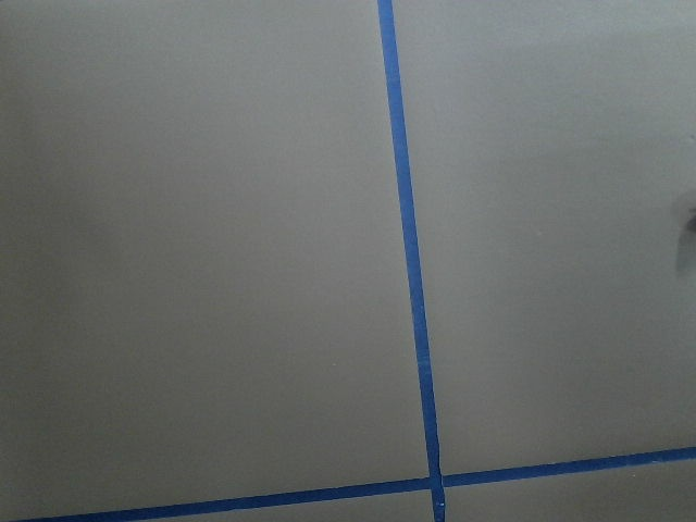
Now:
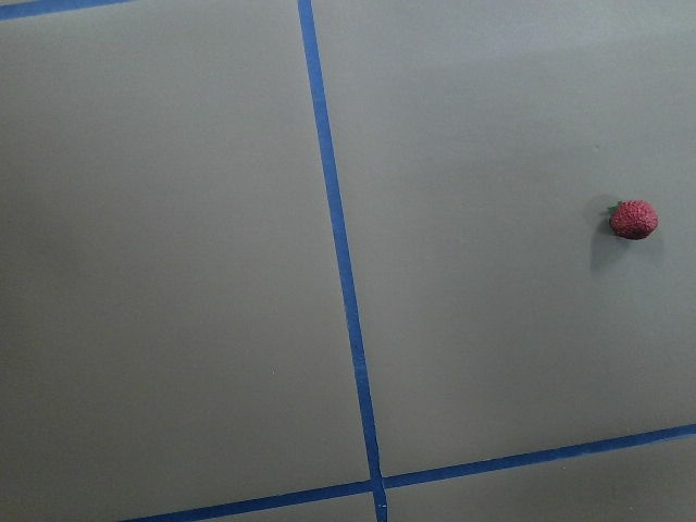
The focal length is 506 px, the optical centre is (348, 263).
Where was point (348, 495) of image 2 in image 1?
[406, 491]
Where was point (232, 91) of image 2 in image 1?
[301, 70]
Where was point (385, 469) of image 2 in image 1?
[445, 467]
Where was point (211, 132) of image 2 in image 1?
[278, 112]
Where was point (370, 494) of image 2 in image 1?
[428, 491]
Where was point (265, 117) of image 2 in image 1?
[335, 98]
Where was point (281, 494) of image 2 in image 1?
[337, 487]
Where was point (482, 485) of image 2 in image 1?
[545, 489]
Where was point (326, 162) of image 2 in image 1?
[398, 147]
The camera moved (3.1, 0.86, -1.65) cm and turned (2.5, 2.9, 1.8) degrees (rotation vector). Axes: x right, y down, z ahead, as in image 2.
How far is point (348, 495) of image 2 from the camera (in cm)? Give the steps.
Same point in image 1: (406, 491)
Lens distortion: small
Without the rotation = (406, 491) rotated by (-2.5, -2.9, -1.8) degrees = (389, 515)
Disparity in x = 389 - 348 = 41 px
Pixels from centre = 389 - 348 = 41 px
Depth = (focal length * move right - pixels from centre * move ahead) / disparity = (506 * 3.1 - 41 * (-1.65)) / 41 = (1568.6 - (-67.65)) / 41 = 1636.25 / 41 = 39.9 cm
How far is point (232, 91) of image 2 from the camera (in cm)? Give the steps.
Same point in image 1: (301, 70)
Lens distortion: small
Without the rotation = (301, 70) rotated by (-2.5, -2.9, -1.8) degrees = (270, 96)
Disparity in x = 270 - 232 = 38 px
Pixels from centre = 270 - 348 = -78 px
Depth = (focal length * move right - pixels from centre * move ahead) / disparity = (506 * 3.1 - (-78) * (-1.65)) / 38 = (1568.6 - 128.7) / 38 = 1439.9 / 38 = 37.9 cm
